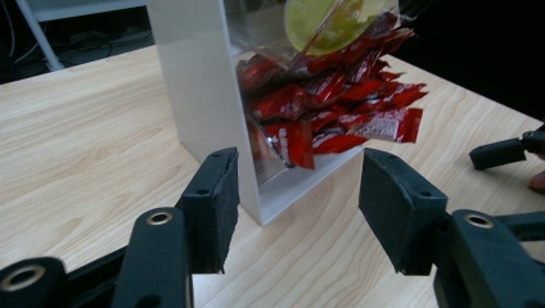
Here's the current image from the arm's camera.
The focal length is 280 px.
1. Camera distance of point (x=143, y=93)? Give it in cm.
33 cm
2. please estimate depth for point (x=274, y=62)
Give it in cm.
13 cm
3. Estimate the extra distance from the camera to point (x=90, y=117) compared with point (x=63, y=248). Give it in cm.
10 cm
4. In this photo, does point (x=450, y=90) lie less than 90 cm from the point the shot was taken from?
Yes
